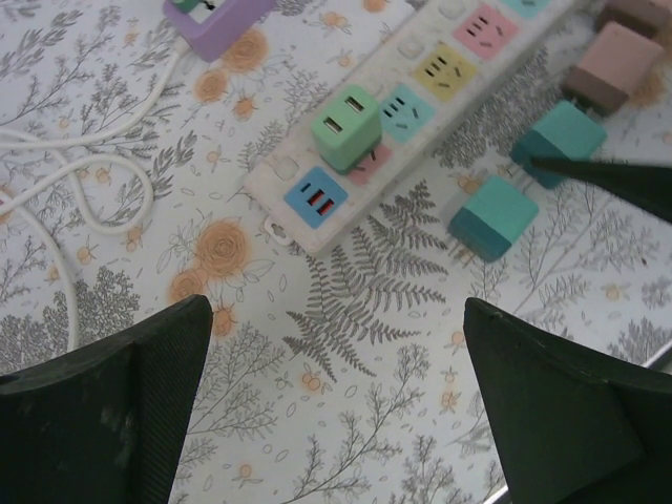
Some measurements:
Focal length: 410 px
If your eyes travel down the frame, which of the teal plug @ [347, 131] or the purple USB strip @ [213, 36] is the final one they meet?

the teal plug

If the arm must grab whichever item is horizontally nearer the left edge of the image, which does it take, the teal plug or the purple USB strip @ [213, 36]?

the purple USB strip

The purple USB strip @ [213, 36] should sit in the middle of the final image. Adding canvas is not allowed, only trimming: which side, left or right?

right

